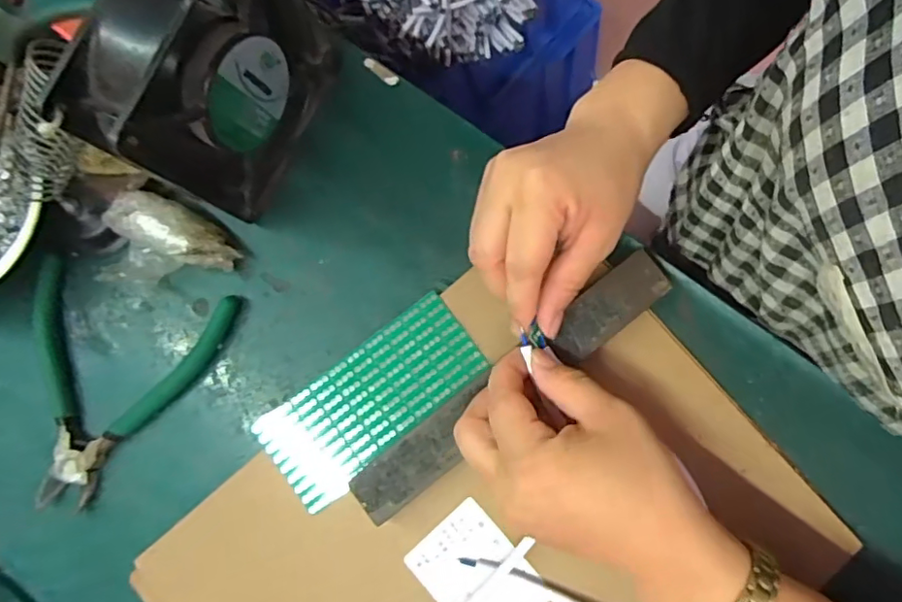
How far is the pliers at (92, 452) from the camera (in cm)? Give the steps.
Edges: (46, 254), (44, 506)
Actual size parallel to the image plane: about 14.3 cm
Size in the image = sqrt((46 - 44)^2 + (506 - 254)^2) = 252 px
Focal length: about 560 px
Distance = focal length * actual size / size in the image = 560 * 14.3 / 252 = 31.8 cm
